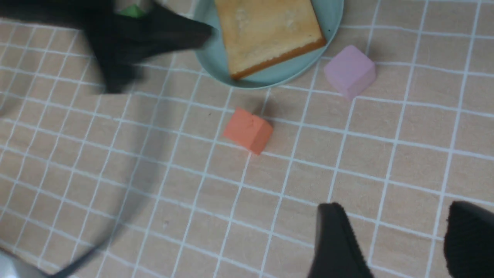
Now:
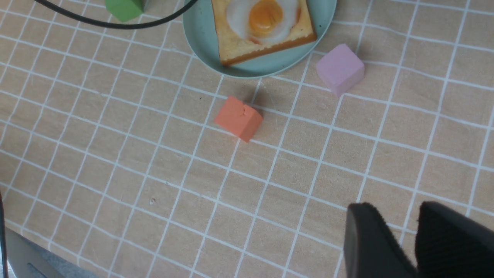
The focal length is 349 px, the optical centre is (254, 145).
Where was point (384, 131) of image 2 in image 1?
[403, 132]
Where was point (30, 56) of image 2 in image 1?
[47, 87]
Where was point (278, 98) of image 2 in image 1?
[288, 107]
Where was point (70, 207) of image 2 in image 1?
[84, 235]
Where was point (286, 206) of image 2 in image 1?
[303, 220]
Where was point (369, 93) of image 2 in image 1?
[383, 94]
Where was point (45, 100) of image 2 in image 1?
[60, 129]
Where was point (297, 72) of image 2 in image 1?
[306, 79]
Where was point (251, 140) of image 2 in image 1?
[262, 153]
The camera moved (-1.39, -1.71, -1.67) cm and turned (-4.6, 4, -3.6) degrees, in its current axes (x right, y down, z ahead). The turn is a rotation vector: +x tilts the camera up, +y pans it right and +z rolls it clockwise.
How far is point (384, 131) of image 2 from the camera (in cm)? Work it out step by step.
Match in image 1: (403, 132)
Lens distortion: small
Without the rotation = (403, 132) rotated by (4.6, -4, 3.6) degrees = (377, 113)
Shift in y = 113 - 131 = -18 px
Pixels from centre = 113 - 145 = -32 px
Depth = (focal length · move down - pixels from centre · move ahead) / shift = (349 · (-1.71) - (-32) · (-1.67)) / (-18) = (-596.79 - 53.44) / (-18) = -650.23 / (-18) = 36.1 cm
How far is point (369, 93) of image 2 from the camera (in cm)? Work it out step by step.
Match in image 1: (383, 94)
Lens distortion: small
Without the rotation = (383, 94) rotated by (4.6, -4, 3.6) degrees = (361, 74)
Shift in y = 74 - 93 = -19 px
Pixels from centre = 74 - 145 = -71 px
Depth = (focal length · move down - pixels from centre · move ahead) / shift = (349 · (-1.71) - (-71) · (-1.67)) / (-19) = (-596.79 - 118.57) / (-19) = -715.36 / (-19) = 37.7 cm
